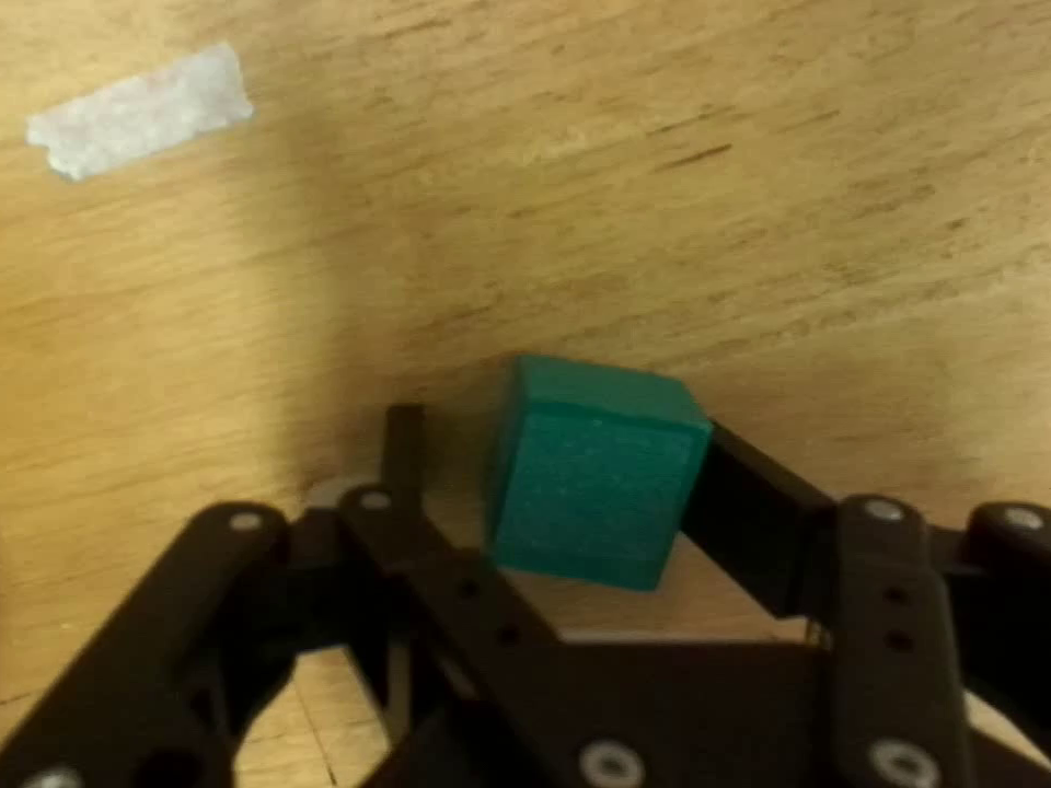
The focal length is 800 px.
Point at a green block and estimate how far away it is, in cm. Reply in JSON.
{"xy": [607, 425], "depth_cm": 13.5}
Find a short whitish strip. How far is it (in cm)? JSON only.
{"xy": [183, 100], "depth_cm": 14.4}
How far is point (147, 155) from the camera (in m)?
0.148
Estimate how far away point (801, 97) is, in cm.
13.9
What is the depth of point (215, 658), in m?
0.095
